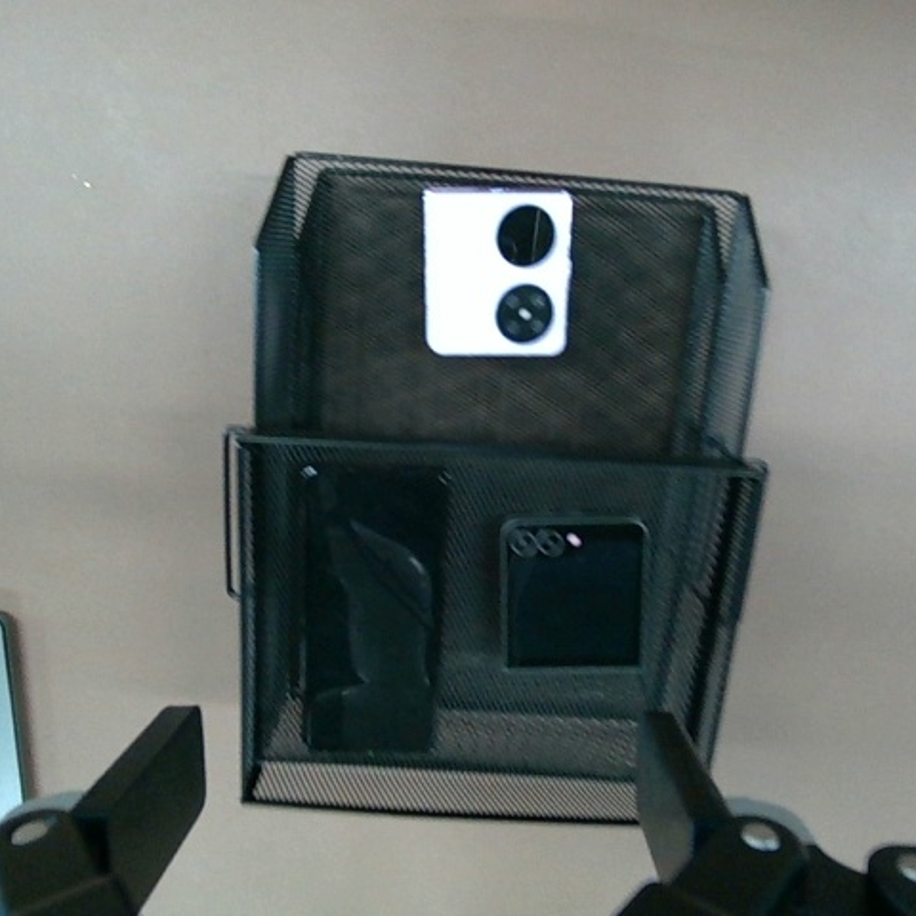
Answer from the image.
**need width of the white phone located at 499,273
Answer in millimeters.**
Around 77 mm across.

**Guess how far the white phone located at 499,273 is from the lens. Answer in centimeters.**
About 38.4 cm.

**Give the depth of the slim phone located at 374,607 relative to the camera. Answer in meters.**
It's roughly 0.379 m from the lens.

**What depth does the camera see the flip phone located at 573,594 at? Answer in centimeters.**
About 36.8 cm.

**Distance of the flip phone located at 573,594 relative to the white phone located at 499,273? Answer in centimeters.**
16.8 cm

